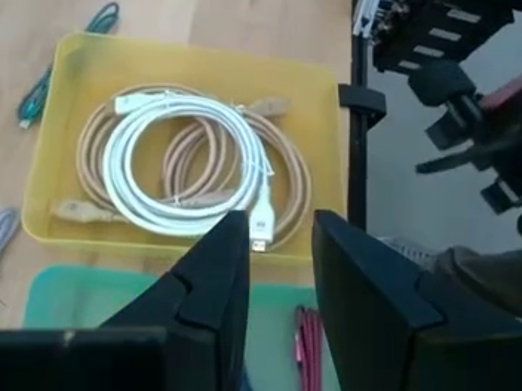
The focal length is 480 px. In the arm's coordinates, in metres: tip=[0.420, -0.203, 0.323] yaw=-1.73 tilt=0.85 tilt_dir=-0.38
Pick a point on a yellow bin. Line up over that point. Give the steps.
Yellow bin: at (58, 153)
Where the gripper would land: (148, 343)
Offset right in the picture ≈ -0.095 m
Offset up in the picture ≈ 0.158 m
Picture right, in the arm's axes = (cos(yaw), sin(yaw)) = (cos(-1.73), sin(-1.73)) = (-0.159, -0.987)
Picture up, in the arm's axes = (-sin(yaw), cos(yaw)) = (0.987, -0.159)
Move = offset right × picture right + offset up × picture up = -0.095 × (-0.159, -0.987) + 0.158 × (0.987, -0.159) = (0.171, 0.069) m
Target = tip + move = (0.420, -0.203) + (0.171, 0.069) = (0.591, -0.134) m
Distance to move = √(0.171² + 0.069²) = 0.184 m
Lined up before the move (within 0.02 m)? 0.184 ≥ 0.02, so no
